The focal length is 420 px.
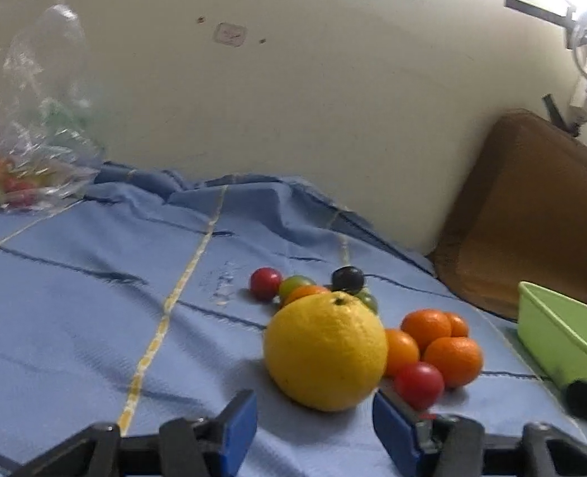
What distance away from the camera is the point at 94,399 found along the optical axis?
16.8 cm

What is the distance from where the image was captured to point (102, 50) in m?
0.438

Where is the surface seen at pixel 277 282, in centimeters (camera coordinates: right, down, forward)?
(-1.2, 3.3, 31.0)

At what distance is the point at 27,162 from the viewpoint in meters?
0.345

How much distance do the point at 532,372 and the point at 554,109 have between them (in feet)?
1.377

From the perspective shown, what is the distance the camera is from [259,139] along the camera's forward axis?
507 mm

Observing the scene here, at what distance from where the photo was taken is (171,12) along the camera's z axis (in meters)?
0.435

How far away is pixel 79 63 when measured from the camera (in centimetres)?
34.6

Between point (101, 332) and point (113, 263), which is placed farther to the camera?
point (113, 263)

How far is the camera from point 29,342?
0.187 meters

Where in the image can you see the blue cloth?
(32, 321)

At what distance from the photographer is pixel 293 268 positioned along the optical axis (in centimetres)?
40.2

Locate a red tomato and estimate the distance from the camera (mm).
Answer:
(419,385), 224 mm

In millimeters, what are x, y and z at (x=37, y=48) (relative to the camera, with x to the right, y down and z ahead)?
(-241, -189, 310)

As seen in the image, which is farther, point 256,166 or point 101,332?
point 256,166

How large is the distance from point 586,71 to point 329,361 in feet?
1.863

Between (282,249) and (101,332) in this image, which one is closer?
(101,332)

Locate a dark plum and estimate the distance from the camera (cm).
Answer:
(348, 279), 36.7 cm

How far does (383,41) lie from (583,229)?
450 millimetres

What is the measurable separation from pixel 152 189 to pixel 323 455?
1.285 feet

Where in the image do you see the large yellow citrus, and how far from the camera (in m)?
[325, 352], 0.193 m
